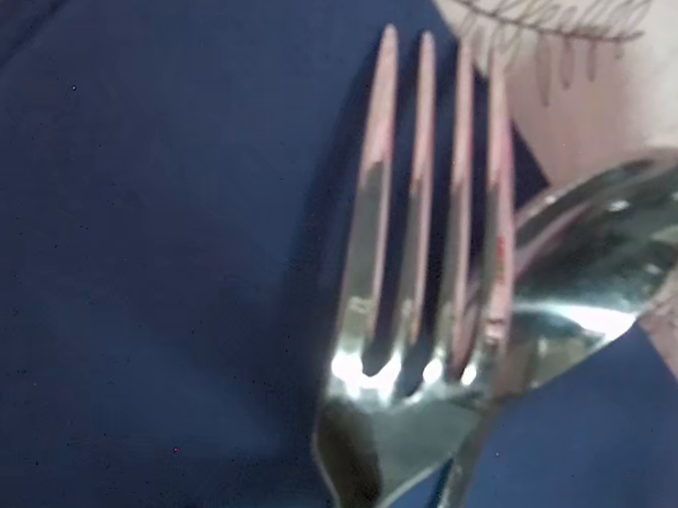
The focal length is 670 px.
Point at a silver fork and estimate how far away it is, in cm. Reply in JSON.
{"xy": [406, 397], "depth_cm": 8.4}
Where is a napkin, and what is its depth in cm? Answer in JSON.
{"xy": [17, 354], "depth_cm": 7.6}
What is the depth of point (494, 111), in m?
0.083
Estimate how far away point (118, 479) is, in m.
0.086
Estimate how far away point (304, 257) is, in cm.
8.5
